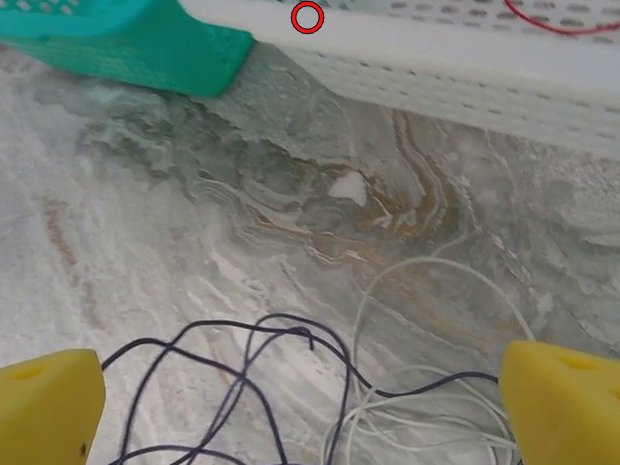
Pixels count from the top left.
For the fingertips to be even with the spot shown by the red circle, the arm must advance 3.8 inches.
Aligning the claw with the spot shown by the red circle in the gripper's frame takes 0.1 inches right and 2.3 inches up.
